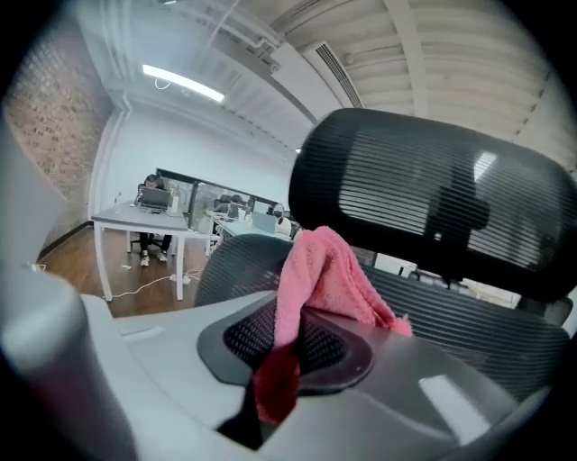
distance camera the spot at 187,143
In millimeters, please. 2066 millimeters.
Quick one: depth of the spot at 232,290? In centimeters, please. 13.4 centimeters.
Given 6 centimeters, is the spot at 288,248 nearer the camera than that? No.
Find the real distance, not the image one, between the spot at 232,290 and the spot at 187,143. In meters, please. 3.262 meters.
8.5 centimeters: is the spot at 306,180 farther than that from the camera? Yes.
